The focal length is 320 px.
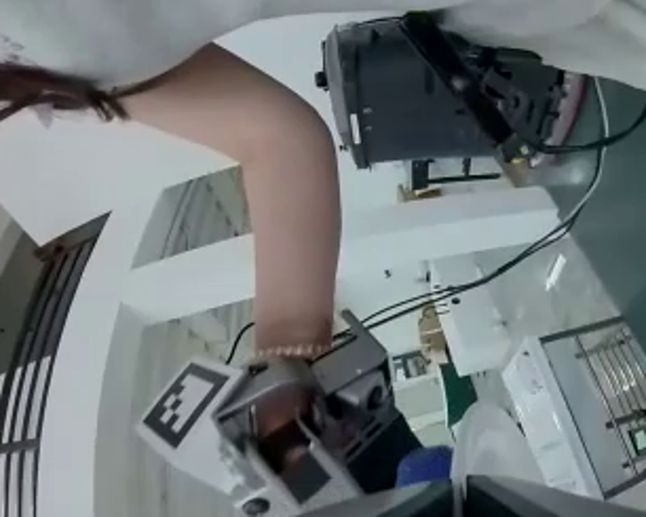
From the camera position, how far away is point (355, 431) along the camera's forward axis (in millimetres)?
183

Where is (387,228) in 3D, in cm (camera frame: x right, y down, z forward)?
(30.5, -15.0, 157.9)

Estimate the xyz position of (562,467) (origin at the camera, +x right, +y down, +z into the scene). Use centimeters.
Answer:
(80.3, 74.4, 74.2)

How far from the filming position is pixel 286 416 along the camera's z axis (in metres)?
0.171

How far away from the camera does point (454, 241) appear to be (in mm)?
1581

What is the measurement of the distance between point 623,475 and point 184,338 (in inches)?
112.47

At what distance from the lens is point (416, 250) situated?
1.622 metres

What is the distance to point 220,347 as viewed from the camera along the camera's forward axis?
9.814 feet

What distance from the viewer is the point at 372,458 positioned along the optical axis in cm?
17.9

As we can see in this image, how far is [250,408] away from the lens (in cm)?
16.9

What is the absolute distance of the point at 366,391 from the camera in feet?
0.595

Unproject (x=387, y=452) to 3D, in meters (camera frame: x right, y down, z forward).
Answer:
(0.034, 0.126, 0.182)

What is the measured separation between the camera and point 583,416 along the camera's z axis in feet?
2.510

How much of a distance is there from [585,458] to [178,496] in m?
2.274
